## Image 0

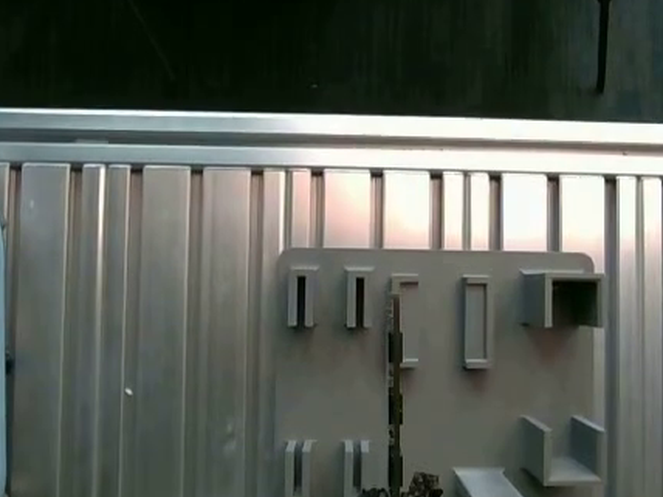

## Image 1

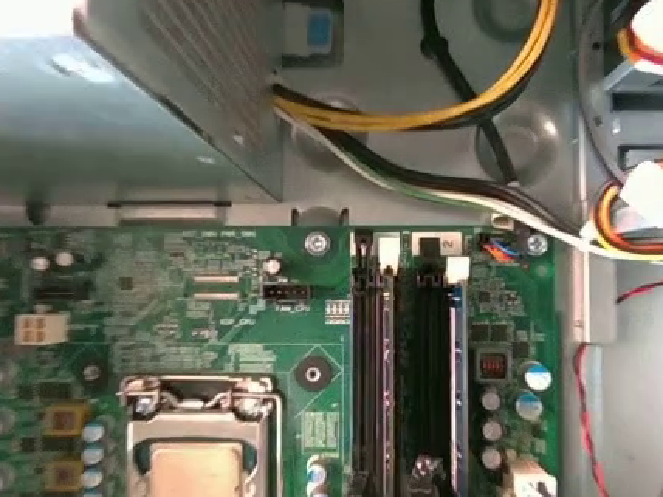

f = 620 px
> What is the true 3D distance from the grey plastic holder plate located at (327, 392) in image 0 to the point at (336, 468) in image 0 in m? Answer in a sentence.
A string stretched from the grey plastic holder plate located at (327, 392) in image 0 to the point at (336, 468) in image 0 would measure 0.049 metres.
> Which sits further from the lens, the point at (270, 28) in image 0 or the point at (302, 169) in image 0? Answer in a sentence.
Measured from the camera, the farther of the point at (302, 169) in image 0 and the point at (270, 28) in image 0 is the point at (270, 28) in image 0.
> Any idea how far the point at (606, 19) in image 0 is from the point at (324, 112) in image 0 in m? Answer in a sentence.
From the point at (606, 19) in image 0 to the point at (324, 112) in image 0 it is 0.576 metres.
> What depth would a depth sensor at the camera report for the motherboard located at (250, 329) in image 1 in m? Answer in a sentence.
The range from the camera to the motherboard located at (250, 329) in image 1 is 0.205 metres.
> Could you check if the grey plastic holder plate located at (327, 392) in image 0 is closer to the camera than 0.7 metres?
yes
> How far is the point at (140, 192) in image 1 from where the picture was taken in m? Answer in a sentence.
The depth at the point at (140, 192) in image 1 is 0.193 metres.
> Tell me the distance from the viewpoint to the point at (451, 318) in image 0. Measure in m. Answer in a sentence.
From where the picture was taken, the point at (451, 318) in image 0 is about 0.397 metres away.
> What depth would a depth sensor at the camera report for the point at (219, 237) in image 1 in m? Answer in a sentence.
The depth of the point at (219, 237) in image 1 is 0.209 metres.
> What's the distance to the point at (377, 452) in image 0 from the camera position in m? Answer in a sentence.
The range from the camera to the point at (377, 452) in image 0 is 0.387 metres.
